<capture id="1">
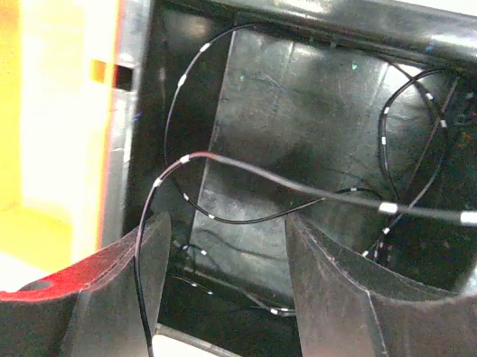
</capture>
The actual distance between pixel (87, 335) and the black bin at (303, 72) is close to 14 cm.
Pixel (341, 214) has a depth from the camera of 18 cm.
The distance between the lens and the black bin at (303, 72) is 16 cm.
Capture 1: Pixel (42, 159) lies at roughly 22 cm from the camera.
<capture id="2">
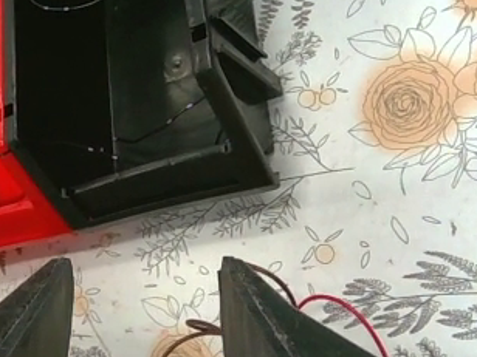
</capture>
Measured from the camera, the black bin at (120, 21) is 37 cm away.
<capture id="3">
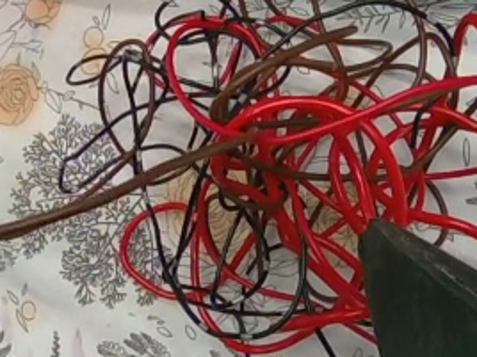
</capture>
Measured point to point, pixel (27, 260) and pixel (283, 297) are 11 cm apart.
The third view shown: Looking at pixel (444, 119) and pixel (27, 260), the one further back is pixel (27, 260).
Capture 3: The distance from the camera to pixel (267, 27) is 24 cm.
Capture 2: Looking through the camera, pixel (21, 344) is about 9 cm away.
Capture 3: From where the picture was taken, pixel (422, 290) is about 12 cm away.
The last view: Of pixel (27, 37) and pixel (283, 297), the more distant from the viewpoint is pixel (27, 37).
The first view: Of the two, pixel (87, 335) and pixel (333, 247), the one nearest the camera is pixel (87, 335).
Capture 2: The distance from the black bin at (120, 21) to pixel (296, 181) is 16 cm.
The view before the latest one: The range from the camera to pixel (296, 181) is 30 cm.
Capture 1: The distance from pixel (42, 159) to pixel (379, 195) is 20 cm.
